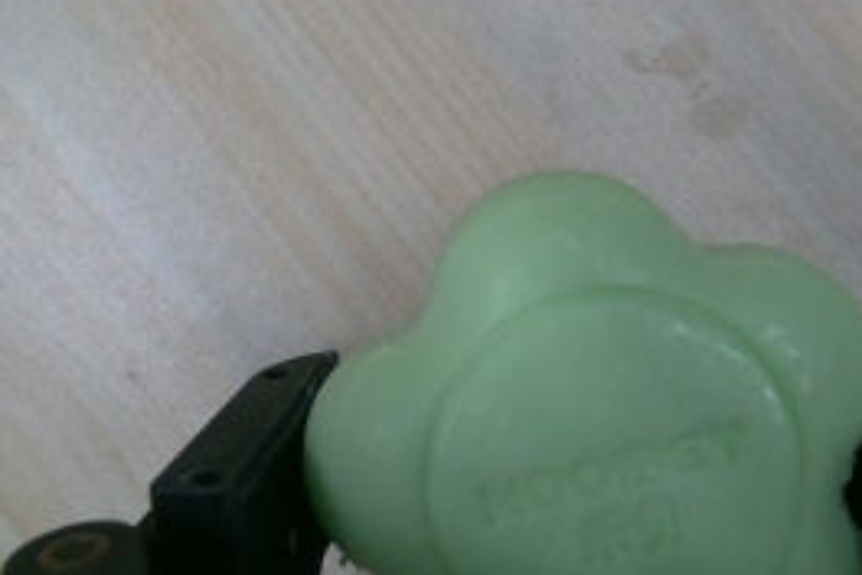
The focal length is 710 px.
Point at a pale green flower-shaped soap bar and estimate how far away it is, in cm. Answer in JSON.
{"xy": [582, 442], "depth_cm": 6.6}
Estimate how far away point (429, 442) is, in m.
0.069
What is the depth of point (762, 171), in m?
0.106
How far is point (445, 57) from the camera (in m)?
0.104
